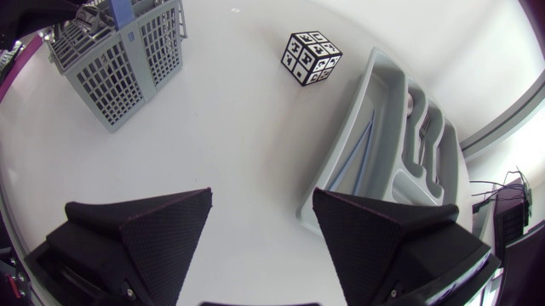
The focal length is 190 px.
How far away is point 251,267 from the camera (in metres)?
0.167

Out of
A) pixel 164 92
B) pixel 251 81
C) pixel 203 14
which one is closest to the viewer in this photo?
pixel 164 92

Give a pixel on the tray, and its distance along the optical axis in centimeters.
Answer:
(375, 111), 30.0 centimeters

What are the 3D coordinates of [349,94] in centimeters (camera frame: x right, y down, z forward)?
(14.6, -8.4, 30.4)

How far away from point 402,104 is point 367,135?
8.6cm

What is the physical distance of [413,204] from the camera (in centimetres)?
22.2

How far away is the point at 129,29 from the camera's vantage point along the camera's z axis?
0.120 m

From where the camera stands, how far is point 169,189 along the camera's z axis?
0.183m

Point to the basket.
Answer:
(129, 59)

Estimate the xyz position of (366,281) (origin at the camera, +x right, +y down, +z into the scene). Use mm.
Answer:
(39, 53, 53)

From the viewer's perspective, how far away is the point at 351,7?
0.452m

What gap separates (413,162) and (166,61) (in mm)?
385

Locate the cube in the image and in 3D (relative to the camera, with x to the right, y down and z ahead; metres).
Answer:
[311, 58], at (0.064, -0.117, 0.242)

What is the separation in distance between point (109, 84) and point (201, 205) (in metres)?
0.163

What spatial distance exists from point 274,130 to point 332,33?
0.335 meters

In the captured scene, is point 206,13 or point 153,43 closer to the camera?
point 153,43

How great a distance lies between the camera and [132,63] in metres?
0.151

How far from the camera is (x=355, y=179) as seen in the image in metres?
0.233

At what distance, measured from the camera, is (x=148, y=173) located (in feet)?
0.602

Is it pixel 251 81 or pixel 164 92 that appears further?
pixel 251 81
